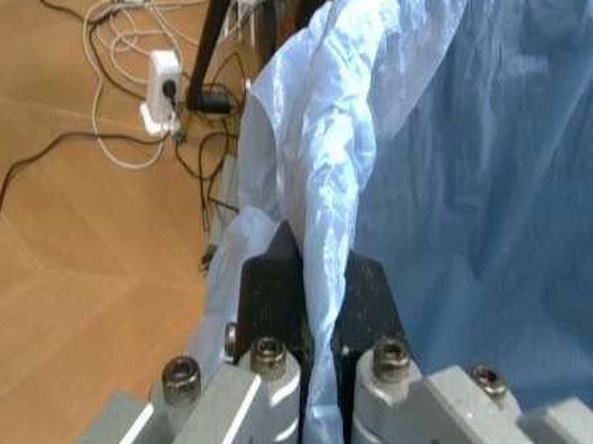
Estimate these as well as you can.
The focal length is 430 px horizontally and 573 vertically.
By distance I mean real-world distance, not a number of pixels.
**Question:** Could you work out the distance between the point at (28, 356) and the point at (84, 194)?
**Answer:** 0.332 m

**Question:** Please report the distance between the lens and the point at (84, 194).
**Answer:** 1.005 m

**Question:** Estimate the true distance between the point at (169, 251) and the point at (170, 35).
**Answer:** 0.695 m

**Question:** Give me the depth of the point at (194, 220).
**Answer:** 1.090 m

